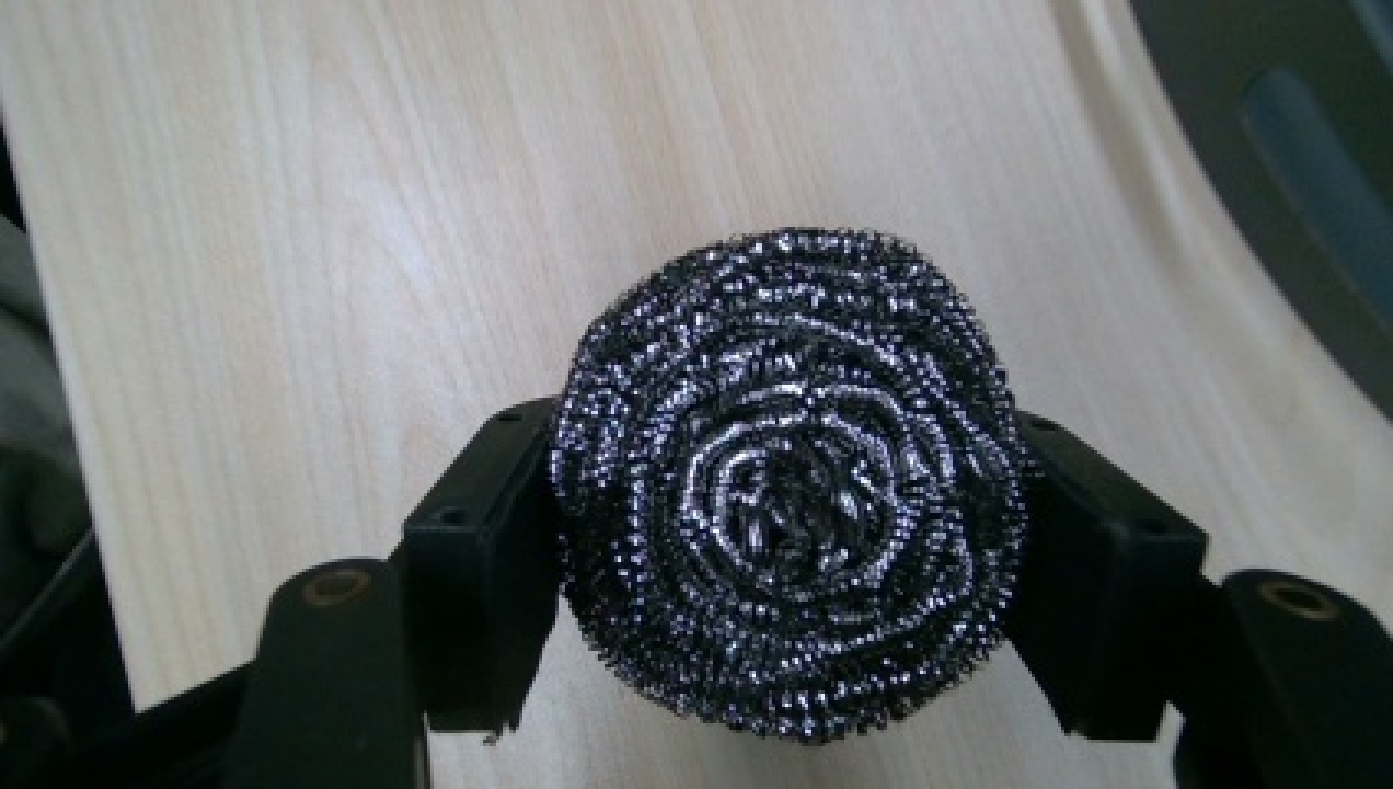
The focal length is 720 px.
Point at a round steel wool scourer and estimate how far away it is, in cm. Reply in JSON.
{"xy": [790, 461], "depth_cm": 6.3}
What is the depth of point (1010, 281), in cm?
14.3
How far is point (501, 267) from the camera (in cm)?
14.7
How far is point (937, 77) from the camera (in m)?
0.147
